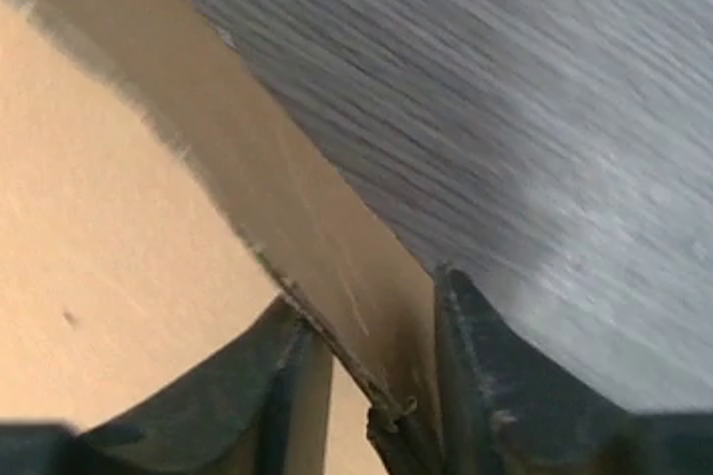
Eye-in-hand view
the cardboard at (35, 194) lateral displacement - Left by 74 mm
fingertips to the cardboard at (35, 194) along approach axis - 24 mm
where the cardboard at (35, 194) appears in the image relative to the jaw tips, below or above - Above
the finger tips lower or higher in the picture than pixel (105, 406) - Higher
